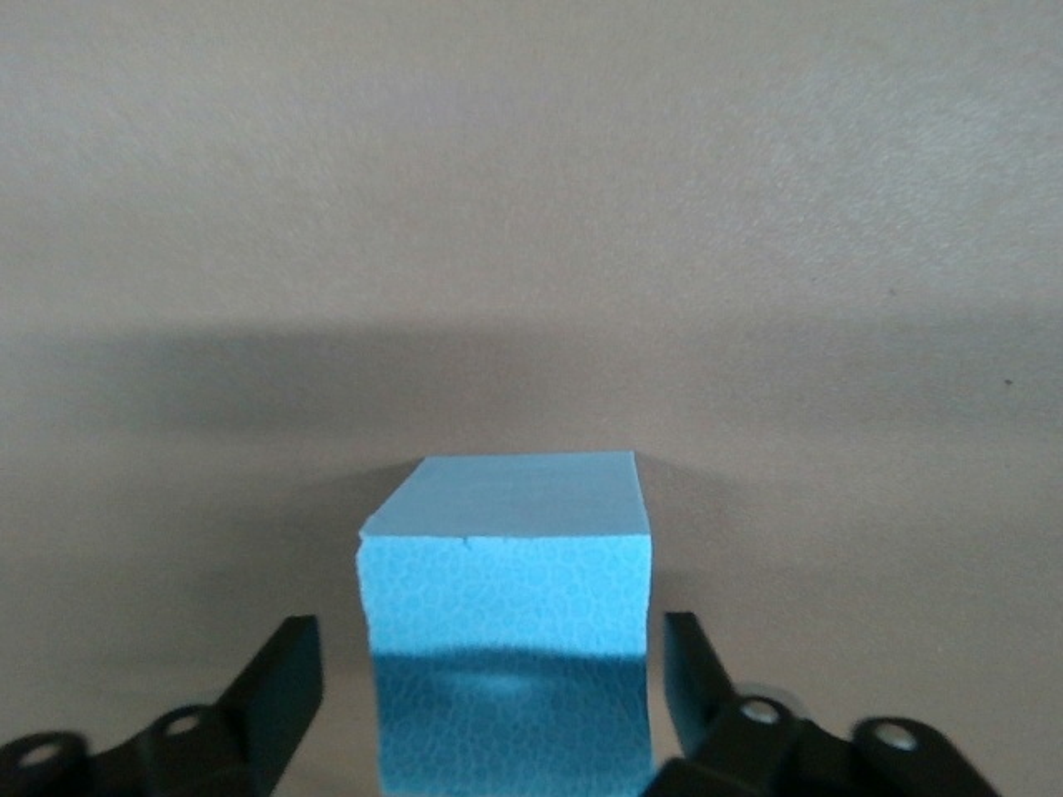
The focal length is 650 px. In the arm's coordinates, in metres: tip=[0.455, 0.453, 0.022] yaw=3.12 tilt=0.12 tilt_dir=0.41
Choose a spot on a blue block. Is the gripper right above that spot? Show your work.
Blue block: pixel (504, 565)
Going straight down, the gripper lands at: (493, 635)
Offset right in the image ~ 0.009 m
Offset up in the image ~ 0.037 m
Image right, in the arm's axes = (cos(yaw), sin(yaw)) = (cos(3.12), sin(3.12)) = (-1.000, 0.022)
Image up, in the arm's axes = (-sin(yaw), cos(yaw)) = (-0.022, -1.000)
Move = offset right * image right + offset up * image up = 0.009 * (-1.000, 0.022) + 0.037 * (-0.022, -1.000) = (-0.010, -0.037) m
Target = tip + move = (0.455, 0.453) + (-0.010, -0.037) = (0.445, 0.416) m
Length of the move = sqrt((-0.010)**2 + (-0.037)**2) = 0.038 m
Lined up (within 0.02 m)? 0.038 >= 0.02, so no
